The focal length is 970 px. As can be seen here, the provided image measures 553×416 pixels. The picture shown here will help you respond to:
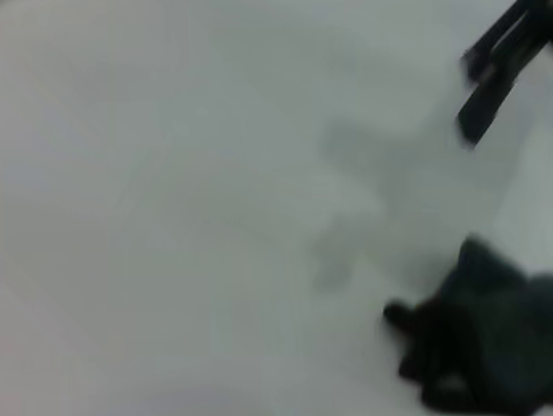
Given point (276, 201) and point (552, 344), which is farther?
point (276, 201)

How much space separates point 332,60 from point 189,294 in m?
0.261

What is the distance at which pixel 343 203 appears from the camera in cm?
54.1

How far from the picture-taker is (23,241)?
0.462m

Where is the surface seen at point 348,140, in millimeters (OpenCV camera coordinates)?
(44, -41, 590)

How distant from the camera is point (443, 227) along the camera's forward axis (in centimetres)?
54.2

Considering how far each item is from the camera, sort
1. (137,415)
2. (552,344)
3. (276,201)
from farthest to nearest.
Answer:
(276,201) → (552,344) → (137,415)

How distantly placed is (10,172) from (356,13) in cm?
32.4

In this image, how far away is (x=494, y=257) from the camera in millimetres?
492

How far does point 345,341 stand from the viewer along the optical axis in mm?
457

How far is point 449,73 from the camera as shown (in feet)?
2.250

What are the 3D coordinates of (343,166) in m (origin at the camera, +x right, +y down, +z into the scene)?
(0.039, -0.024, 0.569)

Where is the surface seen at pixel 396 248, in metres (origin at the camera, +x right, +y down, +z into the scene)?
(0.064, 0.021, 0.519)

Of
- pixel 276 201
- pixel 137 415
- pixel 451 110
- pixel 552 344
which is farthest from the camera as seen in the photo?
pixel 451 110

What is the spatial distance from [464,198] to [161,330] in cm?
21.7

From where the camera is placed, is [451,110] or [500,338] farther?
[451,110]

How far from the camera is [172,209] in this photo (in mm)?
504

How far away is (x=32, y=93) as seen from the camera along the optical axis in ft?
1.823

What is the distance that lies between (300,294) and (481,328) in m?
0.090

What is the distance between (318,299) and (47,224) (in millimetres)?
136

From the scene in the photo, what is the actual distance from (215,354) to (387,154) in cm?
20.5

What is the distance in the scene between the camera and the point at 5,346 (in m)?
0.411

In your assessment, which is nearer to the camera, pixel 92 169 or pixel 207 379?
pixel 207 379
